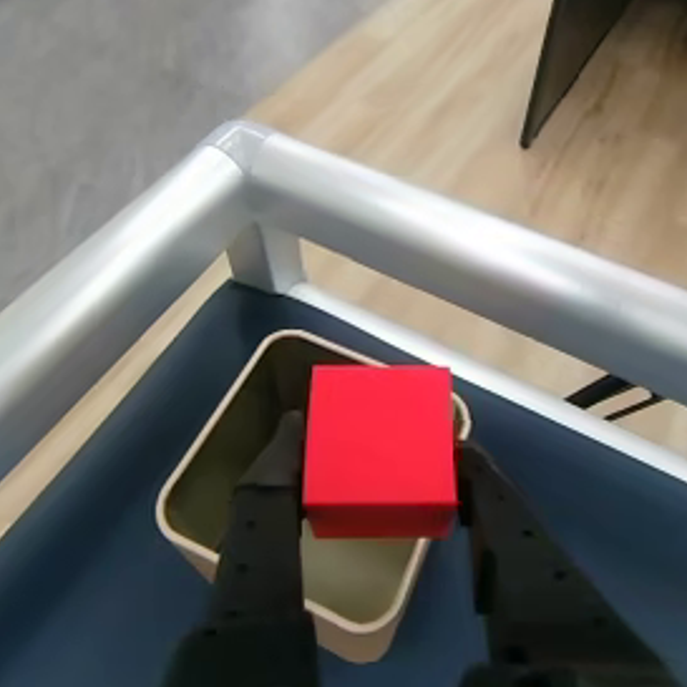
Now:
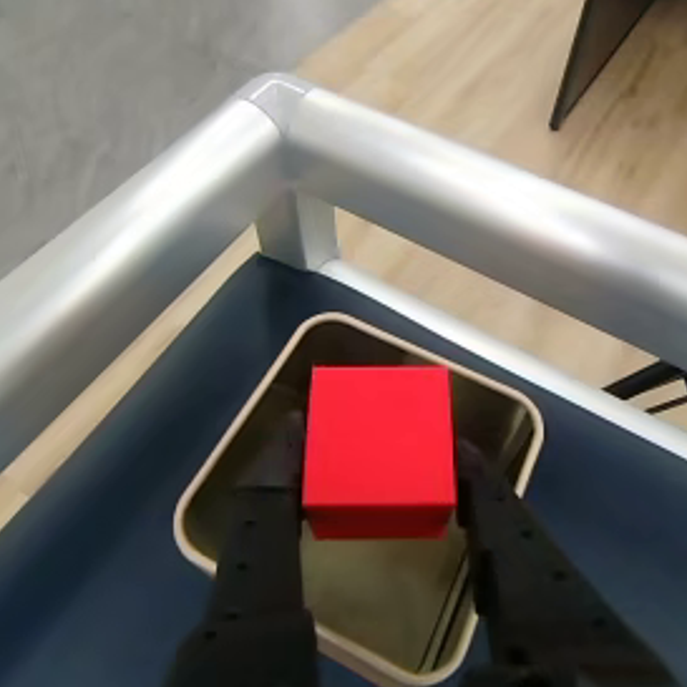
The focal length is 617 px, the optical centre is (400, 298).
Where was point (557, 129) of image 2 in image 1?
[527, 147]
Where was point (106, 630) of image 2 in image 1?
[99, 625]
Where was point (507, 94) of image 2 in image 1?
[478, 114]
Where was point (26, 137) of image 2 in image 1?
[5, 170]
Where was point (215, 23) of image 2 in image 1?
[191, 53]
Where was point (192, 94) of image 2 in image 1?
[170, 123]
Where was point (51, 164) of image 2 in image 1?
[31, 196]
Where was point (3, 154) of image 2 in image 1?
out of view
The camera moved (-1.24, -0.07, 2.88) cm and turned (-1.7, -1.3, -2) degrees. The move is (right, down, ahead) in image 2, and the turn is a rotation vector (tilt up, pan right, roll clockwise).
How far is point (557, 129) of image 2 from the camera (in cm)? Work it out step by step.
Same point in image 1: (527, 147)
Lens distortion: small
Without the rotation = (527, 147) rotated by (1.7, 1.3, 2) degrees = (548, 131)
Shift in x = 548 − 557 = -9 px, too small to triangulate
Depth ≈ 162.6 cm
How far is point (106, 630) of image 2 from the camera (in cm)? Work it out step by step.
Same point in image 1: (99, 625)
Lens distortion: small
Without the rotation = (99, 625) rotated by (1.7, 1.3, 2) degrees = (110, 588)
Shift in y = 588 − 630 = -42 px
Pixels from centre = 588 − 298 = 290 px
Depth = (focal length × move down − pixels from centre × move ahead) ÷ shift = (617 × (-0.07) − 290 × 2.88) ÷ (-42) = (-43.19 − 835.2) ÷ (-42) = -878.39 ÷ (-42) = 20.9 cm
